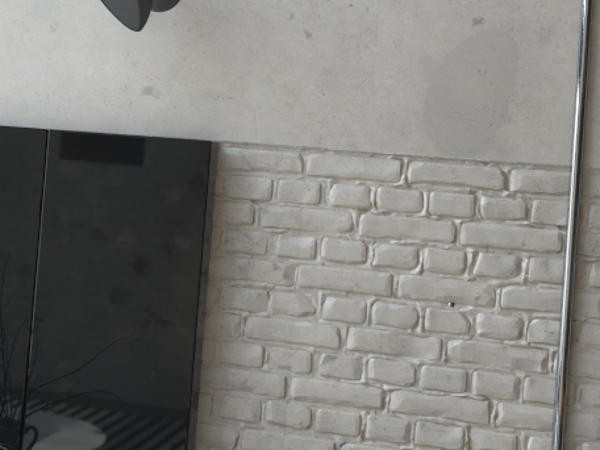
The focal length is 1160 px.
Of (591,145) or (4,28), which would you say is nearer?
(591,145)

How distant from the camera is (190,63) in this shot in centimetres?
328

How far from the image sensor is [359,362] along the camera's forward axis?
323 centimetres

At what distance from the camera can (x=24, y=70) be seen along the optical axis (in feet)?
11.0

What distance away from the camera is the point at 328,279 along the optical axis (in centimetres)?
324

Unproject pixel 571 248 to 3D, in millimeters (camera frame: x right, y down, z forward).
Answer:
(692, 55, 3109)

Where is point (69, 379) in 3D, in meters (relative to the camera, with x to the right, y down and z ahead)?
(-0.65, 0.43, 3.26)

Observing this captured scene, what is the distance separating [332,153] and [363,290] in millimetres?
381

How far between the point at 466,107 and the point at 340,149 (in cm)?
35

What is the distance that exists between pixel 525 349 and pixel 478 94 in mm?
680

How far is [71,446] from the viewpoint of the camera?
10.7 ft

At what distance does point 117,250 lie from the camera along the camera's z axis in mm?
3233

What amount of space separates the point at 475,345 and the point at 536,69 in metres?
0.75

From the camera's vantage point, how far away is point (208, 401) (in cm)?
330

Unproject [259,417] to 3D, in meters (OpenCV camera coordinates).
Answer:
(-0.11, 0.53, 3.28)

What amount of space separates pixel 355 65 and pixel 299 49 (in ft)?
0.54

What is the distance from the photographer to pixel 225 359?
3.28 metres

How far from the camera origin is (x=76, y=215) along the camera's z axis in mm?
3249

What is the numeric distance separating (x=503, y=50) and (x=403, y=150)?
1.22 ft
